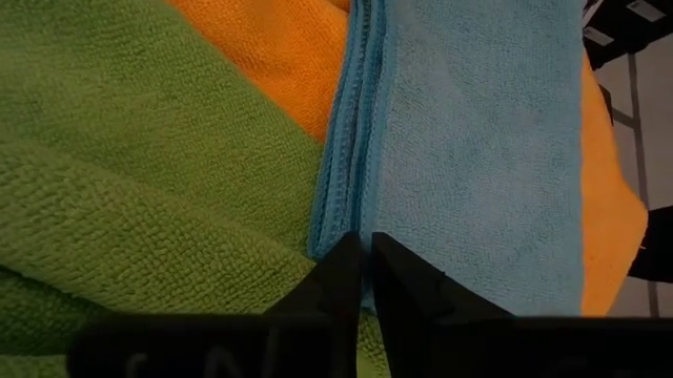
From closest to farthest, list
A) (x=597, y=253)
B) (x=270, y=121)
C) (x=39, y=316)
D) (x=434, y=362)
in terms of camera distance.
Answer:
(x=434, y=362), (x=39, y=316), (x=270, y=121), (x=597, y=253)

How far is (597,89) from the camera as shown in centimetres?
23.0

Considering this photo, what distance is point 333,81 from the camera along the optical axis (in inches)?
5.89

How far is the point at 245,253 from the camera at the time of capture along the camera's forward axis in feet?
0.329

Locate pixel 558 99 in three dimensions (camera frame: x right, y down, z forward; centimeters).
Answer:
(12.2, -5.2, 18.8)

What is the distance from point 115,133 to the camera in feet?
0.348

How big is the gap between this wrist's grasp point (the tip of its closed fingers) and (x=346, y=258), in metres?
0.028

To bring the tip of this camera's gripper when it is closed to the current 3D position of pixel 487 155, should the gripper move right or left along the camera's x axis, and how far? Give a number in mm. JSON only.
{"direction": "right", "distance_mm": 62}

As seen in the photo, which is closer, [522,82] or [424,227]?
[424,227]

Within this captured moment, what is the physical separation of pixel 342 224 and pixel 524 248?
97 mm

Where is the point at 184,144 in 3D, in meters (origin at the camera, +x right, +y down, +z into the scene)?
(-0.054, -0.017, 0.118)

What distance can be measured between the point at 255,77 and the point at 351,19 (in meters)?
0.049

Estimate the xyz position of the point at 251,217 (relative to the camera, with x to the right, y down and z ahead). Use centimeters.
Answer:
(-3.2, 0.9, 12.6)

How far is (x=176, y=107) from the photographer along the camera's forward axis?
0.118 m

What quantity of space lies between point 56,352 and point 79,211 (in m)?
0.036

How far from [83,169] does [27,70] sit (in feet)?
0.144

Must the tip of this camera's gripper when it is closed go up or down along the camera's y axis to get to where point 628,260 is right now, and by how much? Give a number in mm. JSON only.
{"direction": "down", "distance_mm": 25}

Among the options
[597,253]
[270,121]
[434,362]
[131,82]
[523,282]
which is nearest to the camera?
[434,362]

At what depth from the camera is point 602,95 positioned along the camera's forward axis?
232mm

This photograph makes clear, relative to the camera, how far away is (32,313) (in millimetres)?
80

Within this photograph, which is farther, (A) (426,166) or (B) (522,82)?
(B) (522,82)

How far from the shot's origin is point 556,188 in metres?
0.178

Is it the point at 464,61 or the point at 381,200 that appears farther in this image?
the point at 464,61

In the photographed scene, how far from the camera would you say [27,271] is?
7.7 centimetres

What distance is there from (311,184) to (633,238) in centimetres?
22.1

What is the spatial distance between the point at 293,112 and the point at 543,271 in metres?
0.143

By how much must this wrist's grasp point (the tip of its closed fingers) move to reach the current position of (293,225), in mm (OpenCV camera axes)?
(-28, -6, 23)
